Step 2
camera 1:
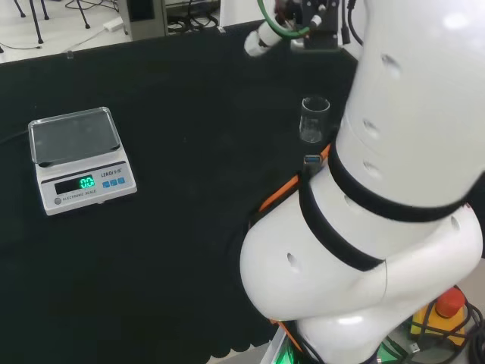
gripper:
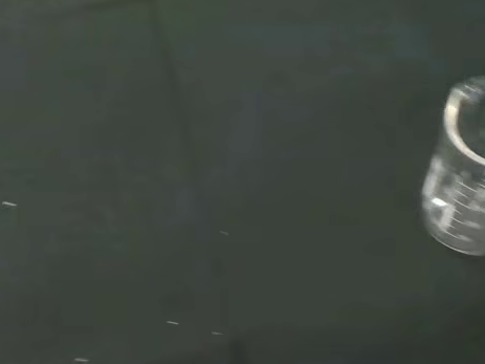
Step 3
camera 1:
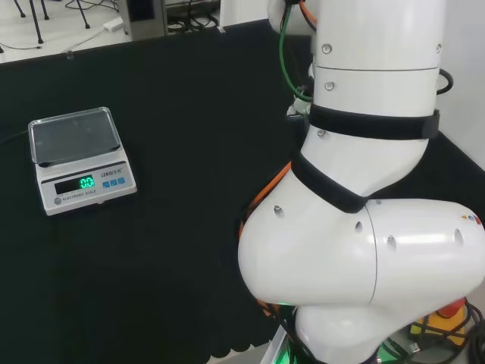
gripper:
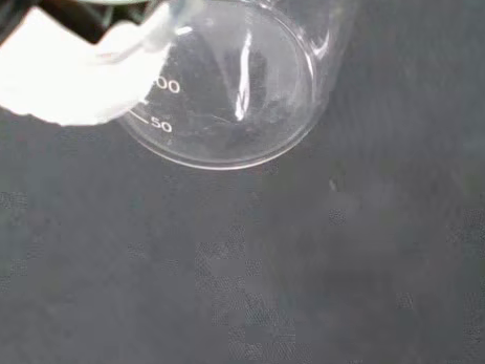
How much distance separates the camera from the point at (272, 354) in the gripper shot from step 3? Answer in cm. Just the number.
17.9
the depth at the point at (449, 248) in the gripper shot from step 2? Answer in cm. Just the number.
42.5
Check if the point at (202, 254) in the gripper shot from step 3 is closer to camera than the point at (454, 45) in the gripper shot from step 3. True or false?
true
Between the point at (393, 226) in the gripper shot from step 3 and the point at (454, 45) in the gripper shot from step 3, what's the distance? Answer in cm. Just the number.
9.1
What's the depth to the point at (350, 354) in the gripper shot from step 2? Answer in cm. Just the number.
38.7
